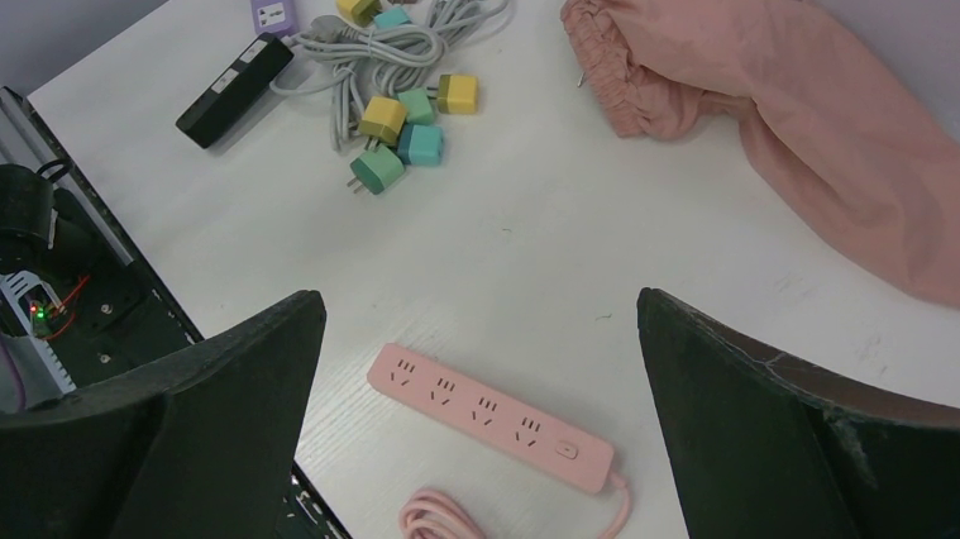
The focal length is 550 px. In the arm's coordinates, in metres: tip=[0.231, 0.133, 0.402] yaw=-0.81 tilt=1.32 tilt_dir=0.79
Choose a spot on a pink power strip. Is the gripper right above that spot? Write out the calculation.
Pink power strip: at (569, 453)
Spot straight below the gripper: (514, 427)
Error right in the image ≈ 0.047 m
Error up in the image ≈ -0.021 m
Image right, in the arm's axes = (cos(yaw), sin(yaw)) = (cos(-0.81), sin(-0.81)) = (0.689, -0.724)
Image up, in the arm's axes = (-sin(yaw), cos(yaw)) = (0.724, 0.689)
Move = error right × image right + error up × image up = 0.047 × (0.689, -0.724) + (-0.021) × (0.724, 0.689) = (0.017, -0.048) m
Target = tip + move = (0.231, 0.133) + (0.017, -0.048) = (0.248, 0.085) m
Length of the move = √(0.017² + (-0.048)²) = 0.051 m
Lined up (within 0.02 m)? 0.051 ≥ 0.02, so no
